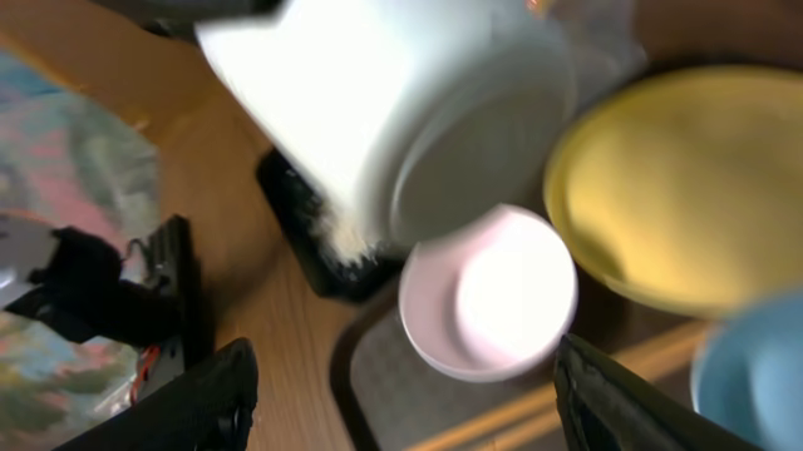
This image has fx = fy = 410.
Along the gripper's forward direction, how far do the fingertips have left to the yellow plate seen at [673, 189]? (in mm) Answer in JSON.
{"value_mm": 198}
Work out how far the gripper fingertips are from the blue bowl seen at [748, 363]. (in mm) Answer in JSON.
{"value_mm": 206}
The yellow plate seen at [673, 189], left of the hand or right of it? Answer in JSON.
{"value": "right"}
